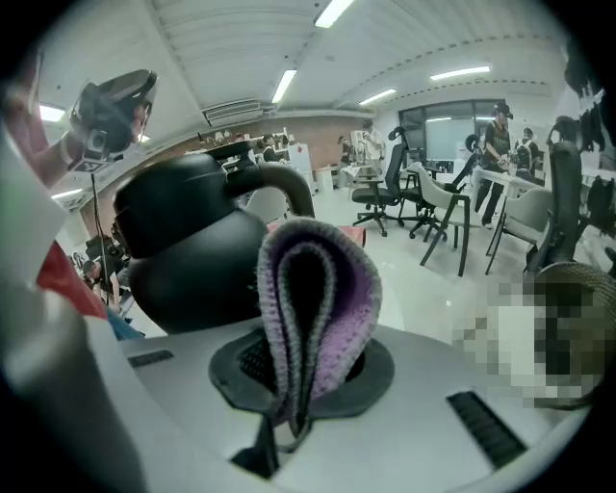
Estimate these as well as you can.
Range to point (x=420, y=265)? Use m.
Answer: ~1.06 meters
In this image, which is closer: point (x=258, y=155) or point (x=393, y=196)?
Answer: point (x=393, y=196)
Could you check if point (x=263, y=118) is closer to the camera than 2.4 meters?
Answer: no
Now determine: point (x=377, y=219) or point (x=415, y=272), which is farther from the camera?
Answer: point (x=377, y=219)
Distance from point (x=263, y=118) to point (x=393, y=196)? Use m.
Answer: ~4.06 meters
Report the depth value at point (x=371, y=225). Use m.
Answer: ~1.85 meters
